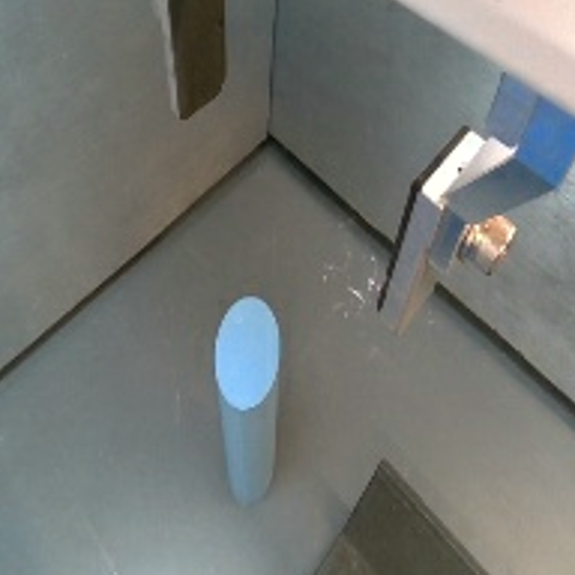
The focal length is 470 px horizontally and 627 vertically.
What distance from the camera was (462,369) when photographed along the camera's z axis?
12.77 inches

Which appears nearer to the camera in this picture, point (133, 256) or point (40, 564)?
point (40, 564)

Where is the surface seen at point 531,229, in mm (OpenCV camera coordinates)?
(160, -29, 316)

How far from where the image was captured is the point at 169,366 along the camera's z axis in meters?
0.315

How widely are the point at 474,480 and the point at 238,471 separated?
0.481ft

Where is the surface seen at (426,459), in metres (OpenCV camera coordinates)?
(0.085, 0.080, 0.295)

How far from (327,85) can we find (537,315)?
200 mm

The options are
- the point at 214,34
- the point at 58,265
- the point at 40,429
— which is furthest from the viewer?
the point at 58,265

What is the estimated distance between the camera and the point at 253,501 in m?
0.274

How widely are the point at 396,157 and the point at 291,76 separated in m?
0.107

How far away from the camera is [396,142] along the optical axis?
35.6 centimetres

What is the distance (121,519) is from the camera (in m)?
0.269

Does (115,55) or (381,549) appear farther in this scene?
(115,55)

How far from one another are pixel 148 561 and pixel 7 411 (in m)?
0.122

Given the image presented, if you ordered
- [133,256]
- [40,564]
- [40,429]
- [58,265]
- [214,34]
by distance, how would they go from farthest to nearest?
1. [133,256]
2. [58,265]
3. [40,429]
4. [40,564]
5. [214,34]

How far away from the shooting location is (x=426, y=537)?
0.799 feet

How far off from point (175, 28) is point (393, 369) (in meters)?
0.242

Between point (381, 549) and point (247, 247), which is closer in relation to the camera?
point (381, 549)

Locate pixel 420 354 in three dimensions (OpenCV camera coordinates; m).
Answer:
(0.091, 0.035, 0.328)

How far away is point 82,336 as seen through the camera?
0.322m

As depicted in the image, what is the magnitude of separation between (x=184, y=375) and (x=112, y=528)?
8.2 cm

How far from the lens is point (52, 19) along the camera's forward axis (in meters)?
0.299

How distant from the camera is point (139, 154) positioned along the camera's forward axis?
0.342m
